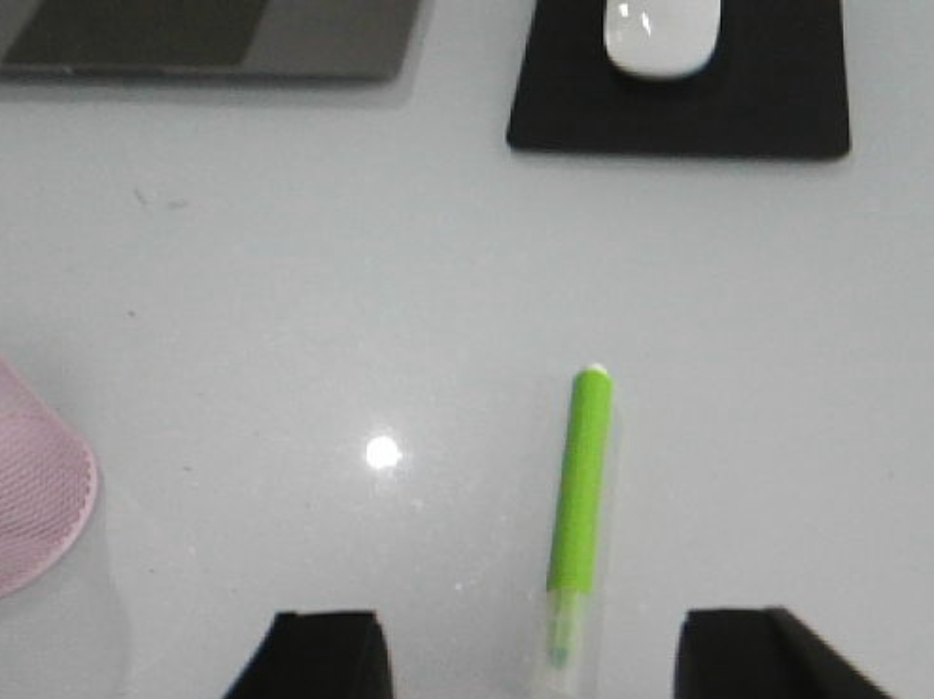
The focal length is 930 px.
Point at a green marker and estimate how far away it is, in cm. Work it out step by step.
Location: (573, 556)
Edges: (560, 678), (592, 366)
Size in pixels = √((592 - 560)² + (678 - 366)²) = 314 px
Actual size ≈ 12.0 cm
Distance from the camera = focal length × actual size / size in pixels = 930 × 12.0 / 314 = 35.5 cm
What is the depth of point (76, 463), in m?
0.355
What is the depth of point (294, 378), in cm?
38.9
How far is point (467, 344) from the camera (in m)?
0.392
